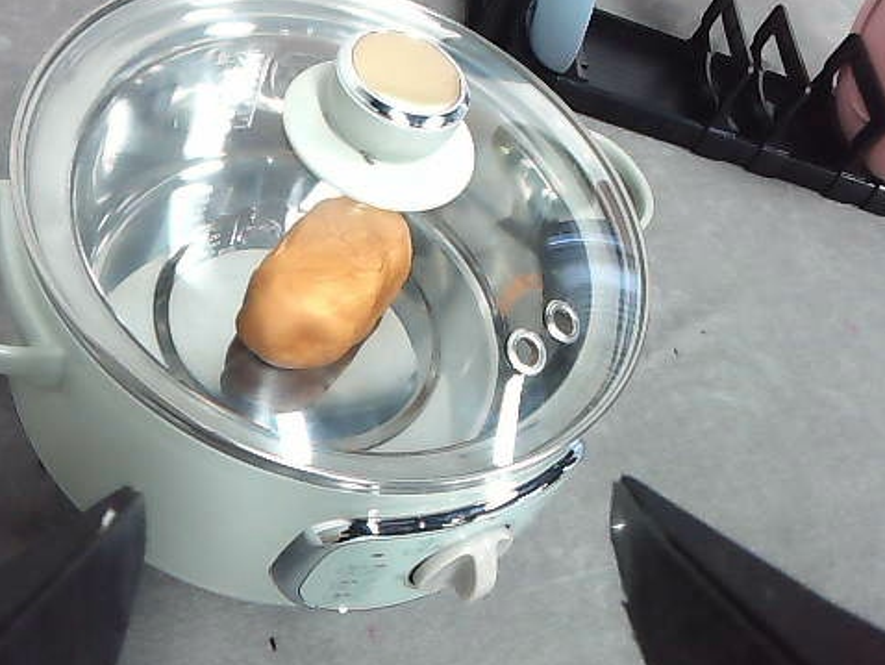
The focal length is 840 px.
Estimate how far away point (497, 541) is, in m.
0.291
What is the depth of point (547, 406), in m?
0.290
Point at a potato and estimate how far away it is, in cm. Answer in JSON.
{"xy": [326, 284], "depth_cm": 33.4}
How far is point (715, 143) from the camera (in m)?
0.646
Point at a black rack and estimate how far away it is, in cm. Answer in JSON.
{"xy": [645, 80], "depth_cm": 66.9}
